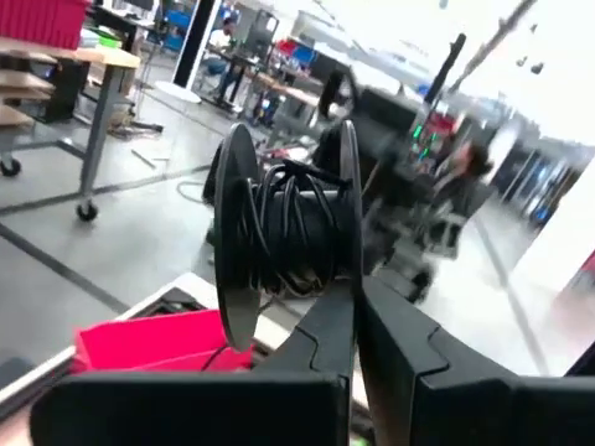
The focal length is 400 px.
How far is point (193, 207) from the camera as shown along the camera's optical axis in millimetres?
3206

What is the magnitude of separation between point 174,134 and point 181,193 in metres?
1.538

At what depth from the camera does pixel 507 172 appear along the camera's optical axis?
5253 mm

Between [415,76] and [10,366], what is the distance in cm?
534.3

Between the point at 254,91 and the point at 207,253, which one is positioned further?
the point at 254,91

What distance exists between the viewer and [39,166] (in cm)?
270.4

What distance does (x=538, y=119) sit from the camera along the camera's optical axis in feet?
16.408

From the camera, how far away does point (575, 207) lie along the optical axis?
4839 mm

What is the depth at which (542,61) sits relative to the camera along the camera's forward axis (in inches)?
191.91

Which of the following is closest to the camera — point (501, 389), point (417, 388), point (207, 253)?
point (501, 389)

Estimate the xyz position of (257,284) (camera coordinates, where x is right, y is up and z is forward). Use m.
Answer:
(-0.012, -0.018, 0.121)

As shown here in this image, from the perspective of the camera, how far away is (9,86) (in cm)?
203.2

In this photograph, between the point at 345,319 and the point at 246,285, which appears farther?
the point at 246,285

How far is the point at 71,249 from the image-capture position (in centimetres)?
213.4

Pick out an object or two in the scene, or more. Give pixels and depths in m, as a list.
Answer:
- spool [284, 236]: 0.116 m

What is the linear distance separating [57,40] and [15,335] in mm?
1137

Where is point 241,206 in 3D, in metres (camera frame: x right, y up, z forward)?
(-0.016, 0.005, 0.118)

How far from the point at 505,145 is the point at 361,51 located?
90.40 inches
